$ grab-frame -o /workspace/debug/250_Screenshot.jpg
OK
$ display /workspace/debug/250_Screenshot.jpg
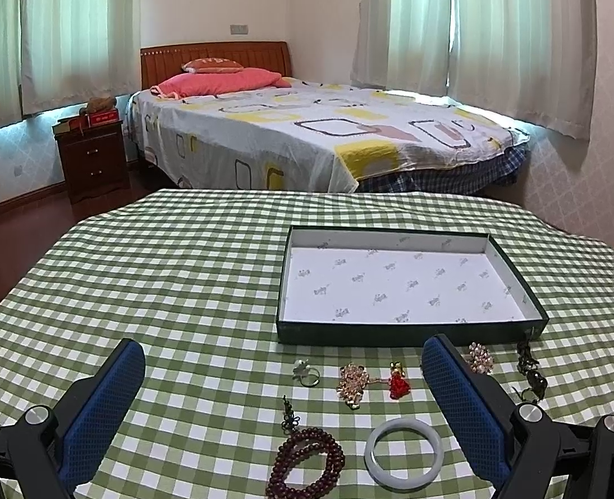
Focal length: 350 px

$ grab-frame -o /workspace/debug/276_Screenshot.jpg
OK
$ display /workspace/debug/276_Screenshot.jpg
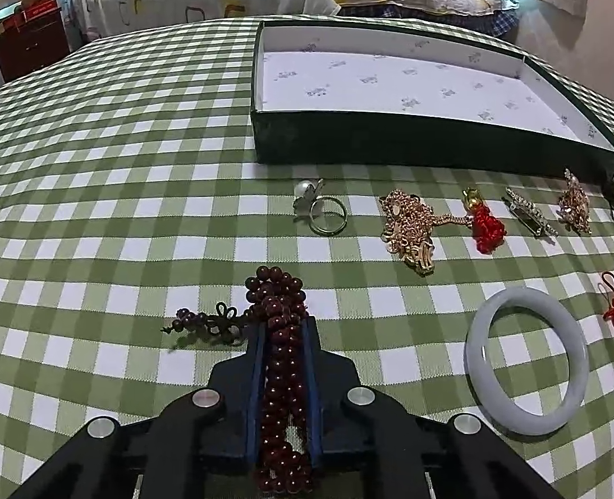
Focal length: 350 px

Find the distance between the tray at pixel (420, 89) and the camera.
11.0in.

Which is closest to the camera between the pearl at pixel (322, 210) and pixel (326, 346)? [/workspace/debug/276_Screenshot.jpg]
Pixel (326, 346).

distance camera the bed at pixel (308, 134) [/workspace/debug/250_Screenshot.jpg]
35.7in.

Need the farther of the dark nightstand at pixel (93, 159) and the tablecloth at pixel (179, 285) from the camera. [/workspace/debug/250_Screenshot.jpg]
The dark nightstand.

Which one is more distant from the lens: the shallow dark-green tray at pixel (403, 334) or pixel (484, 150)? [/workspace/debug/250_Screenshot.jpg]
Pixel (484, 150).

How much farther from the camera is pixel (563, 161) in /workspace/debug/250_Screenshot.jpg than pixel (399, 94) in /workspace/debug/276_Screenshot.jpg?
46.9in.

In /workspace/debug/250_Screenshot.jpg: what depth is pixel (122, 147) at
76.9in.

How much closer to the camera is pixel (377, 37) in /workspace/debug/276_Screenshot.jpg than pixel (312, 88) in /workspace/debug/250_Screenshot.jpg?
75.6in.

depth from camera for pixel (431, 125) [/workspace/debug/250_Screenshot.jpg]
50.1in.

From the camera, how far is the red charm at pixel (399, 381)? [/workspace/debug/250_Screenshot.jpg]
12.2in.

